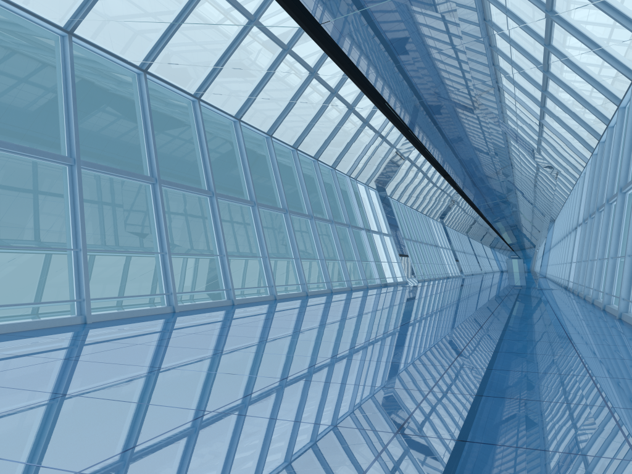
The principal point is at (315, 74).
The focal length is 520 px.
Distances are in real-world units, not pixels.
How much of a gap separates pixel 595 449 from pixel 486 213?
28931 mm

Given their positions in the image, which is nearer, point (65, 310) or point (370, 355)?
point (370, 355)

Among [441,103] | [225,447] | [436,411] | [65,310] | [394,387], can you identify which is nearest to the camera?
[225,447]

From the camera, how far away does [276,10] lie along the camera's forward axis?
6.17 meters

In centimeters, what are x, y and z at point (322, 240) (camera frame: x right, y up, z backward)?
(42, -1087, -3415)

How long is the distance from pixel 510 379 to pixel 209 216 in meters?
36.8

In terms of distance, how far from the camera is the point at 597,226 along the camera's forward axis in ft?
45.5

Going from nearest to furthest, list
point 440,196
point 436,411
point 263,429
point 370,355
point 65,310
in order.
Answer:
point 263,429
point 436,411
point 370,355
point 440,196
point 65,310

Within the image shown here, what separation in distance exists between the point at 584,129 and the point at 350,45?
10275 mm

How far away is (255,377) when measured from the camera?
3698 millimetres

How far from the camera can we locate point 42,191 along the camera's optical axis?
4759 centimetres

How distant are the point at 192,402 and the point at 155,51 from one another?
6775 millimetres

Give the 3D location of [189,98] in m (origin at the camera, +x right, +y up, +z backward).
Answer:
(-2.98, -0.57, -12.32)

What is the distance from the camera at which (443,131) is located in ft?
39.4

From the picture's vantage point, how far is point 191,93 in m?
12.0

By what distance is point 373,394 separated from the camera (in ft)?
10.6

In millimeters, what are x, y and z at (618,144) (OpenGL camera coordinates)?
(7255, -1695, -12549)

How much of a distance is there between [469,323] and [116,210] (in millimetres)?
41903

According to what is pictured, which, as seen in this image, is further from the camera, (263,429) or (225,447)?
(263,429)

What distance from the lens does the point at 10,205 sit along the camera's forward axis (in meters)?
47.8

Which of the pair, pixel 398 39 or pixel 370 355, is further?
pixel 398 39

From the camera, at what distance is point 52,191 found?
47.3 meters

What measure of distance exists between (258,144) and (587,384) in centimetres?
3741
